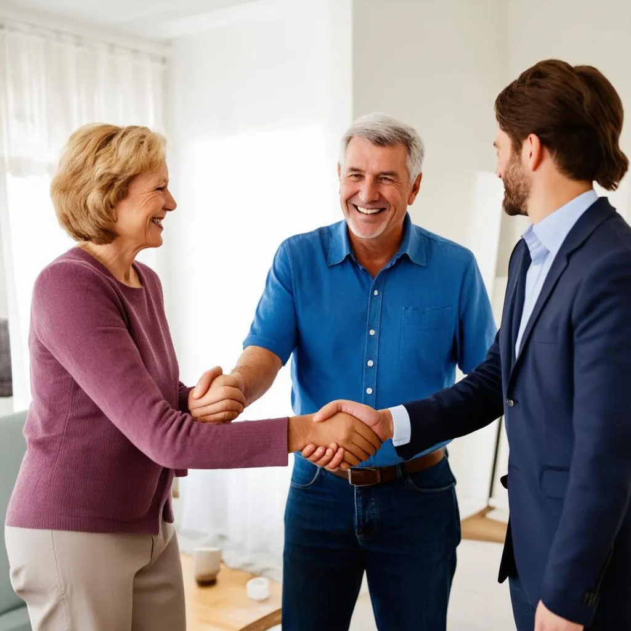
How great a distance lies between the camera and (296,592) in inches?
79.1

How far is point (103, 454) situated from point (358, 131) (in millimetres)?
1041

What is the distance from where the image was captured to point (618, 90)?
3875 millimetres

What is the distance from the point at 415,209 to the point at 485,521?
182 cm

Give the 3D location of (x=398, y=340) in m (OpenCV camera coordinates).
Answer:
(0.22, 0.07, 1.99)

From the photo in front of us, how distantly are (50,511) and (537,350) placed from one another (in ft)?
3.36

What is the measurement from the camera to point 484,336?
2.05 metres

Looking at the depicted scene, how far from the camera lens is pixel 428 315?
2008 millimetres

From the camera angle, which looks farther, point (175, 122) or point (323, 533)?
point (175, 122)

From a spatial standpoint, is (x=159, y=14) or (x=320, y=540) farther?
(x=159, y=14)

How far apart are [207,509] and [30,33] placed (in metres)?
2.54

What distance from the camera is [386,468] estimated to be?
193 cm

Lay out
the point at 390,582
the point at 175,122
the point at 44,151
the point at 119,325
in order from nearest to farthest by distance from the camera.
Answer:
the point at 119,325, the point at 390,582, the point at 44,151, the point at 175,122

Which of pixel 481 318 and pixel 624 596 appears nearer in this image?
pixel 624 596

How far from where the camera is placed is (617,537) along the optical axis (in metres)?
1.33

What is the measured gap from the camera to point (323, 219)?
3557 millimetres

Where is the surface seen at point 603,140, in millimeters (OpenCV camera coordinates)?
(523, -317, 1373)

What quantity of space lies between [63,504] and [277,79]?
2.70 meters

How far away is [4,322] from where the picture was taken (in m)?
3.55

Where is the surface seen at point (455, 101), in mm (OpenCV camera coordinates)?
(727, -1111, 3926)

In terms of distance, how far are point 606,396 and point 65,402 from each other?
106cm

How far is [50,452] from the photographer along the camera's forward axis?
1578 millimetres

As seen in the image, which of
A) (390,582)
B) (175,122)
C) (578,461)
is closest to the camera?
(578,461)
